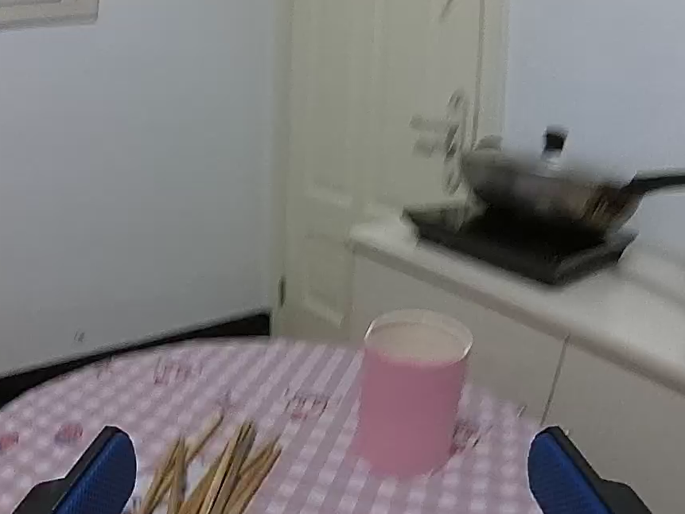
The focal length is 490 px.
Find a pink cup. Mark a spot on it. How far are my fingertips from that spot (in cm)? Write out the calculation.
Where the fingertips would meet: pixel (333, 430), depth ~ 12.9 cm
Pink cup: pixel (409, 377), depth ~ 33.4 cm
Ahead = object depth - fingertip depth = 33.4 - 12.9 = 20.5 cm
Right of the fingertips ~ 5.4 cm
Down from the fingertips ~ 2.1 cm
Straight-line distance = sqrt(ahead**2 + right**2 + down**2) = sqrt(20.5**2 + 5.4**2 + 2.1**2) = 21.3 cm
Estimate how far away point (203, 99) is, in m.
1.609
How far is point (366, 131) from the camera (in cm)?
141.6
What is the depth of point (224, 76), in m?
1.618
